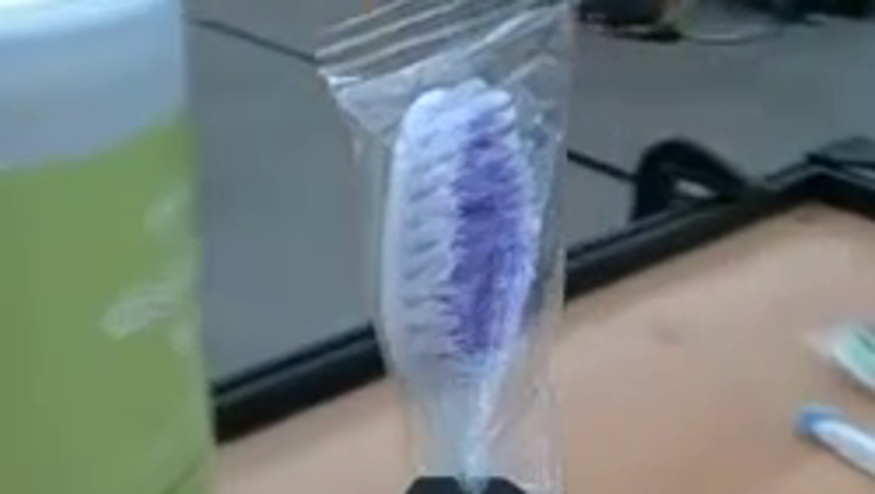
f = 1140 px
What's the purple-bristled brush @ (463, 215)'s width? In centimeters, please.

Approx. 1.4 centimeters.

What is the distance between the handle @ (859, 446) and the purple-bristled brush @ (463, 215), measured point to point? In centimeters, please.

Approx. 41.0 centimeters.

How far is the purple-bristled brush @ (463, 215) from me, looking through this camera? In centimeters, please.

Approx. 10.1 centimeters.

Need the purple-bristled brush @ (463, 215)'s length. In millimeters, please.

Approx. 36 millimeters.

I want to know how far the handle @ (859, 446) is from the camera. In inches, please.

Approx. 18.0 inches.

